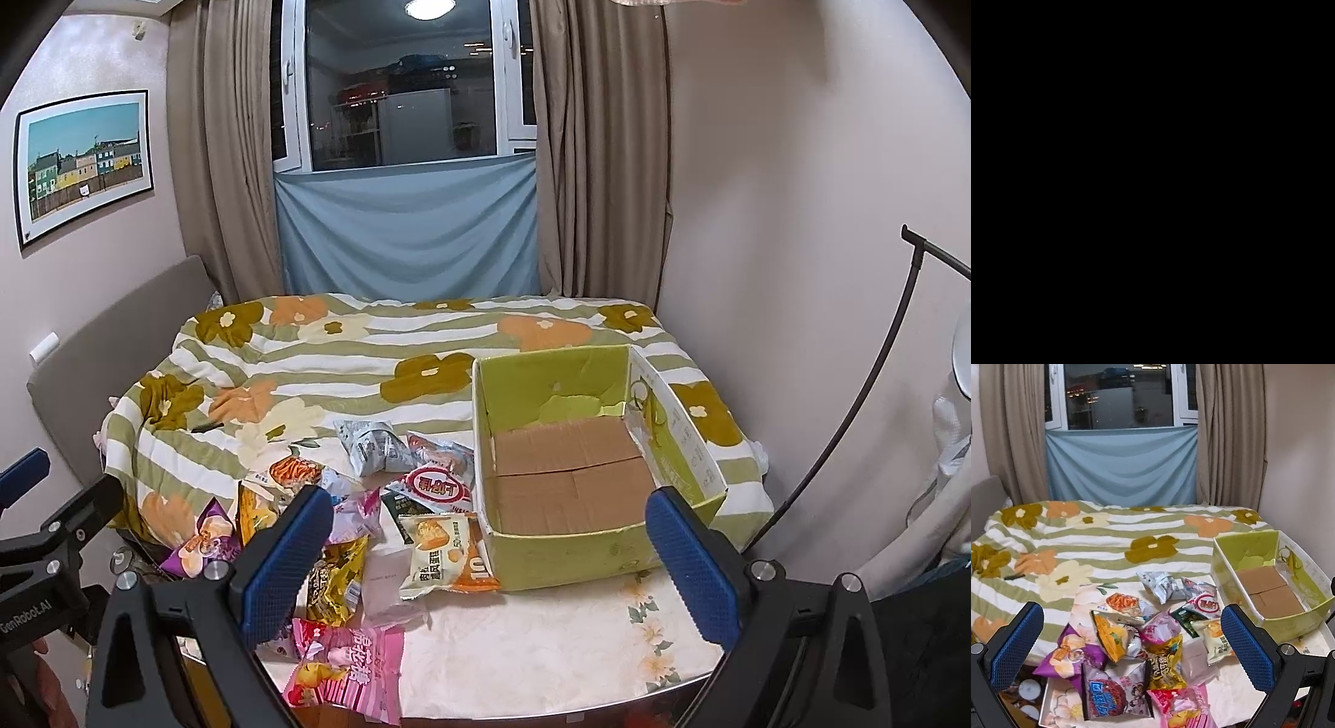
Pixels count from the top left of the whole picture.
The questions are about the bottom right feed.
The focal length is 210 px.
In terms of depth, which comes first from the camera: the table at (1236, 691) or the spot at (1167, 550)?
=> table at (1236, 691)
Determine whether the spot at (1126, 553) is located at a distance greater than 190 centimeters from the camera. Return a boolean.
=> False
